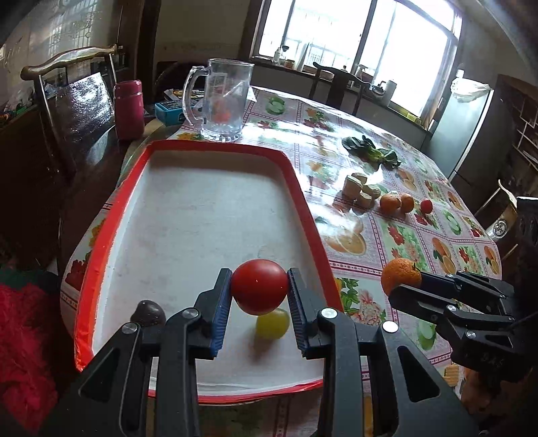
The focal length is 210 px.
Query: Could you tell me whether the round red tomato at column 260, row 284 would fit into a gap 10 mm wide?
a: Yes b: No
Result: b
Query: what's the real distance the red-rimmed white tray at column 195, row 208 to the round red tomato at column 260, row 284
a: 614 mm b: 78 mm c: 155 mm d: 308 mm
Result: c
